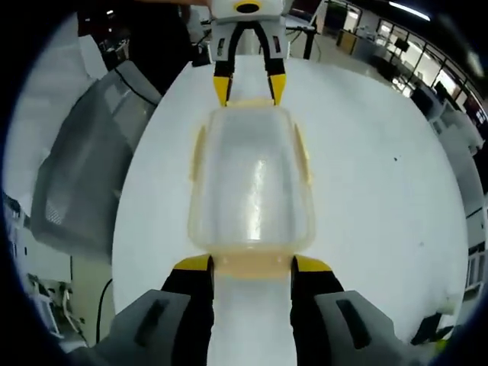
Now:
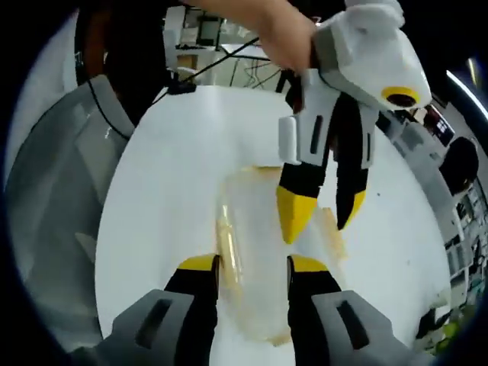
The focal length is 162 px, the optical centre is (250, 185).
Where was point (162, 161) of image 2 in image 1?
[181, 119]
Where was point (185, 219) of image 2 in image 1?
[193, 159]
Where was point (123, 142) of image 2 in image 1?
[152, 109]
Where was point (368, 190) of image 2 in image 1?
[384, 152]
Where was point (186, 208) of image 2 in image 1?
[195, 151]
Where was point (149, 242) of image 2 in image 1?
[162, 177]
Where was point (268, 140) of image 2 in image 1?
hidden
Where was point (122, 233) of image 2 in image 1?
[144, 173]
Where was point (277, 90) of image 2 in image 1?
[304, 56]
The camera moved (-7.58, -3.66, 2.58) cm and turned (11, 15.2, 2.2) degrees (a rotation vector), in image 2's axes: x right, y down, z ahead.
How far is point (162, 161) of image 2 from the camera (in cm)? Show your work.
Same point in image 1: (181, 119)
Lens distortion: too large to triangulate
Depth ≈ 25.0 cm
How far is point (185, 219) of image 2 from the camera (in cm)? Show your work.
Same point in image 1: (193, 159)
Lens distortion: small
Corrected for the turn = (193, 159) rotated by (-11, -15.2, -2.2) degrees = (139, 192)
Shift in x = 139 − 185 = -46 px
Pixels from centre = 139 − 250 = -111 px
Depth = (focal length × move right − pixels from centre × move ahead) / shift = (162 × (-7.58) − (-111) × 2.58) / (-46) = (-1227.96 − (-286.38)) / (-46) = -941.58 / (-46) = 20.5 cm
